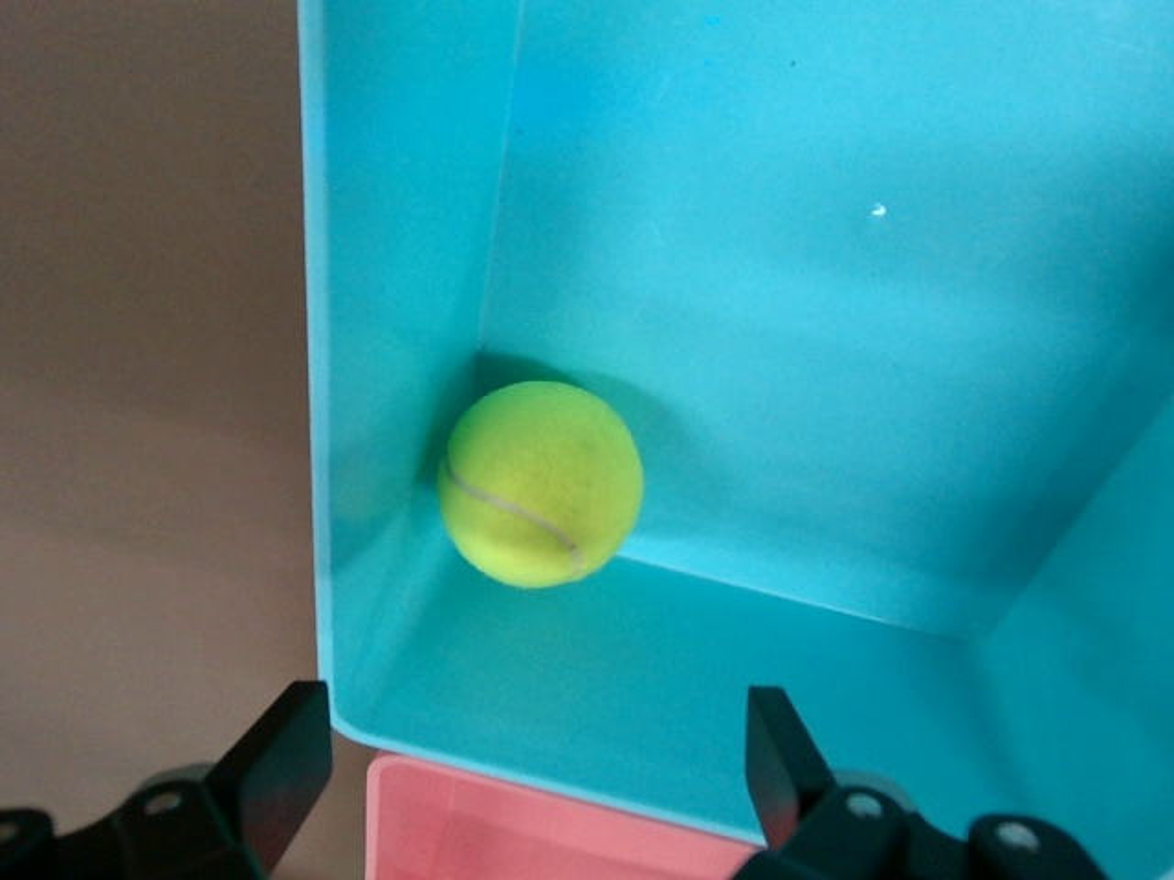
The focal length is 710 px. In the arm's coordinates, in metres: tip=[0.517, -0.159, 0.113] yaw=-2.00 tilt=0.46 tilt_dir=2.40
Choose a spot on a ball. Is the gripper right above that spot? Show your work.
Ball: at (540, 481)
Going straight down, the gripper lands at: (581, 544)
Offset right in the image ≈ -0.012 m
Offset up in the image ≈ 0.020 m
Image right, in the arm's axes = (cos(yaw), sin(yaw)) = (cos(-2.00), sin(-2.00)) = (-0.416, -0.909)
Image up, in the arm's axes = (-sin(yaw), cos(yaw)) = (0.909, -0.416)
Move = offset right × image right + offset up × image up = -0.012 × (-0.416, -0.909) + 0.020 × (0.909, -0.416) = (0.023, 0.003) m
Target = tip + move = (0.517, -0.159) + (0.023, 0.003) = (0.540, -0.156) m
Distance to move = √(0.023² + 0.003²) = 0.023 m
Lined up (within 0.02 m)? 0.023 ≥ 0.02, so no
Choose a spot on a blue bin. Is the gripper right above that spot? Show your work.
Blue bin: at (850, 246)
Going straight down, the gripper lands at: (581, 544)
Offset right in the image ≈ 0.073 m
Offset up in the image ≈ 0.075 m
Image right, in the arm's axes = (cos(yaw), sin(yaw)) = (cos(-2.00), sin(-2.00)) = (-0.416, -0.909)
Image up, in the arm's axes = (-sin(yaw), cos(yaw)) = (0.909, -0.416)
Move = offset right × image right + offset up × image up = 0.073 × (-0.416, -0.909) + 0.075 × (0.909, -0.416) = (0.038, -0.098) m
Target = tip + move = (0.517, -0.159) + (0.038, -0.098) = (0.555, -0.257) m
Distance to move = √(0.038² + (-0.098)²) = 0.105 m
Lined up (within 0.02 m)? 0.105 ≥ 0.02, so no
